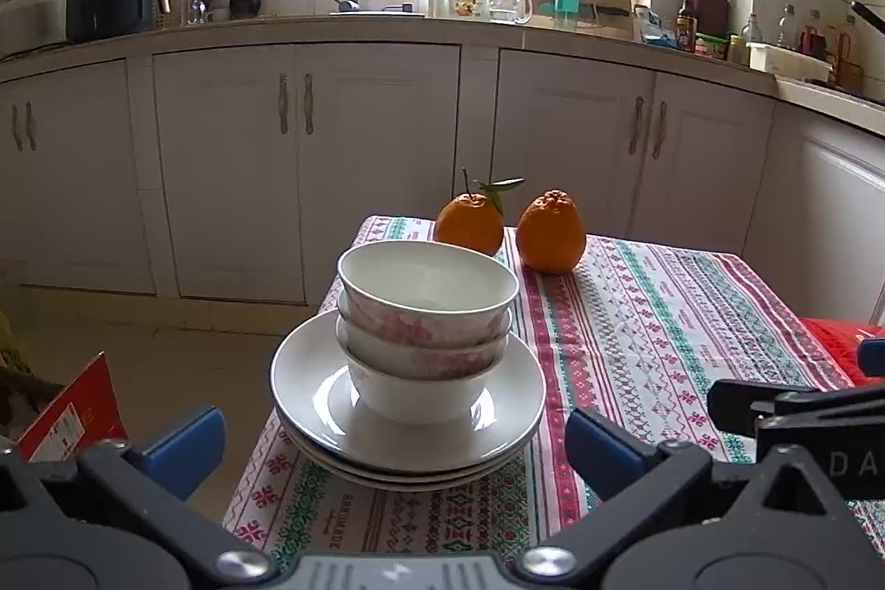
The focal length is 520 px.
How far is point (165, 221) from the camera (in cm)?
130.2
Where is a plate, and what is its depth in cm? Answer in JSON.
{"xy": [317, 399], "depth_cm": 34.4}
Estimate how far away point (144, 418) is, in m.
1.113
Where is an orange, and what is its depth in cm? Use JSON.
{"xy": [551, 229], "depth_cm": 55.2}
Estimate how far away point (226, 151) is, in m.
1.207
